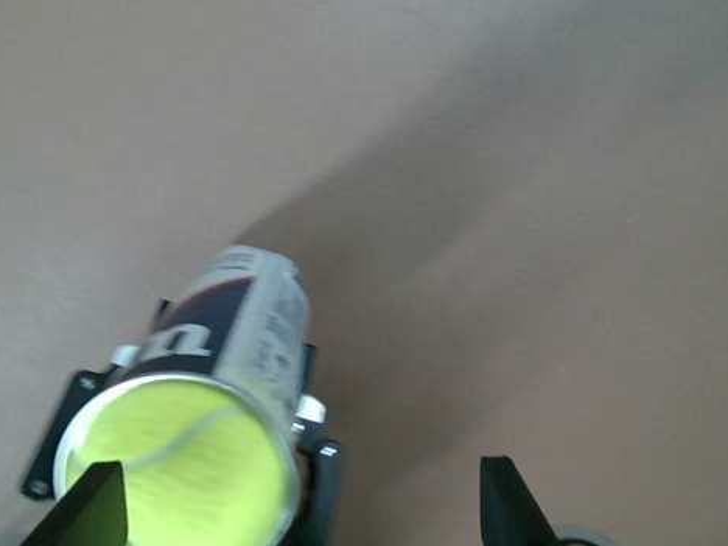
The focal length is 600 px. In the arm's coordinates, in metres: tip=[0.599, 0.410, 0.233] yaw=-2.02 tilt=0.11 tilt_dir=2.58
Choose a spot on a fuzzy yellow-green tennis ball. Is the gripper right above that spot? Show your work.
Fuzzy yellow-green tennis ball: pixel (207, 472)
Where the gripper would land: (327, 264)
Offset right in the picture: about -0.031 m
Offset up in the picture: about -0.013 m
Picture right, in the arm's axes = (cos(yaw), sin(yaw)) = (cos(-2.02), sin(-2.02)) = (-0.434, -0.901)
Picture up, in the arm's axes = (-sin(yaw), cos(yaw)) = (0.901, -0.434)
Move = offset right * picture right + offset up * picture up = -0.031 * (-0.434, -0.901) + (-0.013) * (0.901, -0.434) = (0.002, 0.034) m
New position = tip + move = (0.599, 0.410) + (0.002, 0.034) = (0.601, 0.444) m
Distance to move = sqrt(0.002^2 + 0.034^2) = 0.034 m
Lined up (within 0.02 m)? 0.034 >= 0.02, so no
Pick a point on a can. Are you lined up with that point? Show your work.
Can: pixel (193, 417)
Where the gripper would land: (327, 264)
Offset right in the picture: about -0.036 m
Offset up in the picture: about 0.004 m
Picture right, in the arm's axes = (cos(yaw), sin(yaw)) = (cos(-2.02), sin(-2.02)) = (-0.434, -0.901)
Picture up, in the arm's axes = (-sin(yaw), cos(yaw)) = (0.901, -0.434)
Move = offset right * picture right + offset up * picture up = -0.036 * (-0.434, -0.901) + 0.004 * (0.901, -0.434) = (0.019, 0.031) m
New position = tip + move = (0.599, 0.410) + (0.019, 0.031) = (0.618, 0.441) m
Distance to move = sqrt(0.019^2 + 0.031^2) = 0.036 m
Lined up (within 0.02 m)? 0.036 >= 0.02, so no
